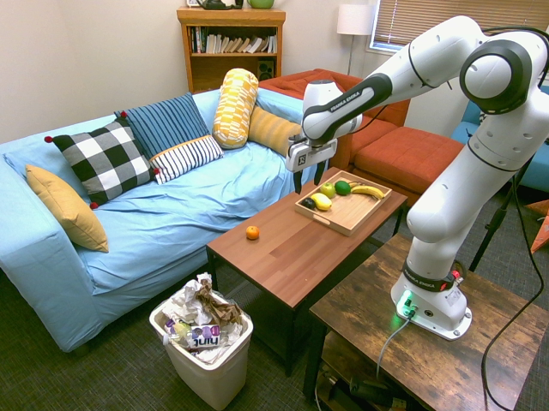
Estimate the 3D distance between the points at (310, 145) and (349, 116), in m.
0.237
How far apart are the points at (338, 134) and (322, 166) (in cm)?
24.6
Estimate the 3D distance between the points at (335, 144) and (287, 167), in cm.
19.2
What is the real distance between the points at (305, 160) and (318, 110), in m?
0.220
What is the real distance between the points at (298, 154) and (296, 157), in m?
0.011
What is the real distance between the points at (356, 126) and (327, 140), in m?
0.119
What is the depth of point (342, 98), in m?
0.794
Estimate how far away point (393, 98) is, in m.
0.752
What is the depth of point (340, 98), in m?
0.797
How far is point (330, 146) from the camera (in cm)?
109.7
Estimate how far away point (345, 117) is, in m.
0.806
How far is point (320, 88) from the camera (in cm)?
92.3
